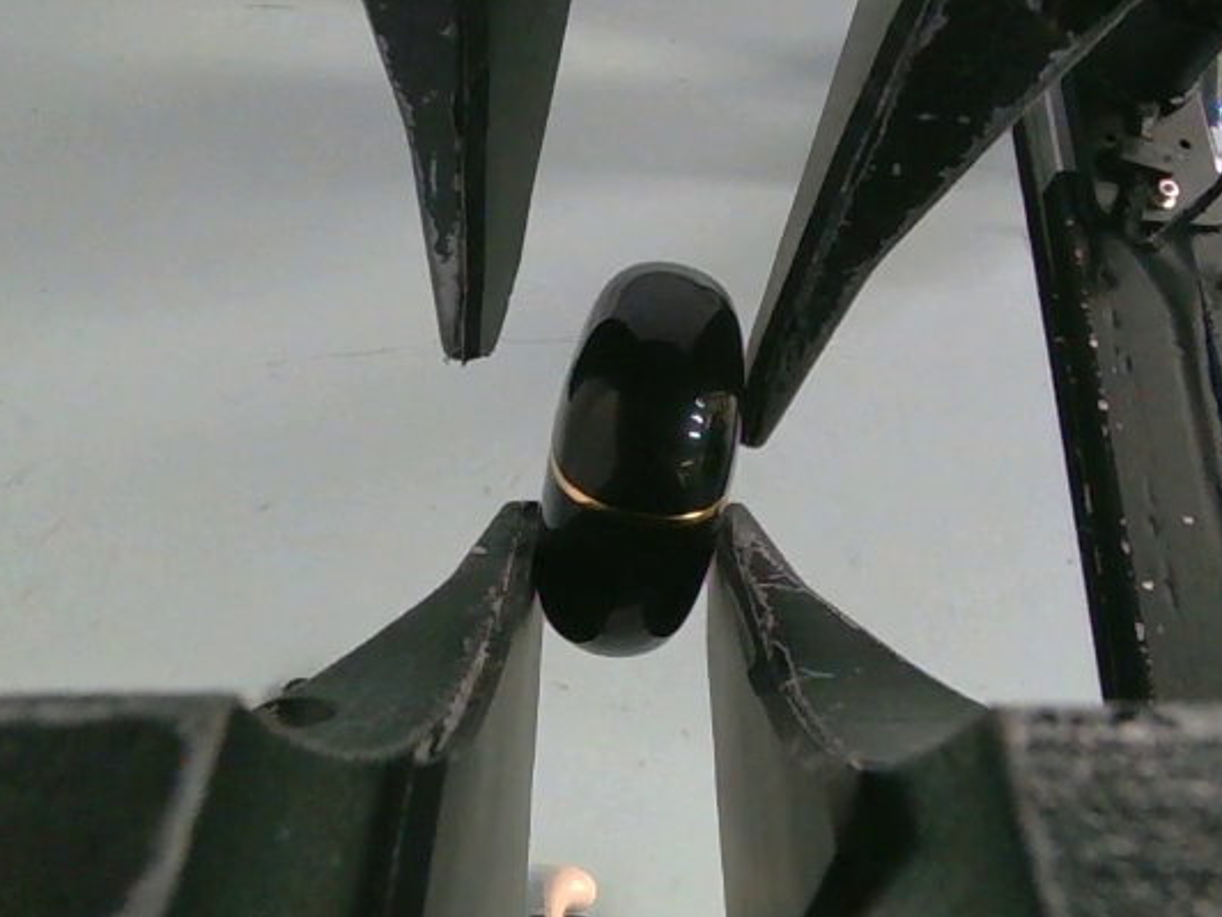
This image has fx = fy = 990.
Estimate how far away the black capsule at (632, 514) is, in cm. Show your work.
Actual size ≈ 5.2 cm
Endpoints: (609, 654), (674, 264)
Size in the image = sqrt((674 - 609)^2 + (654 - 264)^2) = 395 px
Distance = focal length * actual size / size in the image = 990 * 5.2 / 395 = 13.0 cm
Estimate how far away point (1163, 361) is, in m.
0.464
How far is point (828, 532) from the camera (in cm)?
42.0
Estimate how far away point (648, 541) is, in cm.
11.6
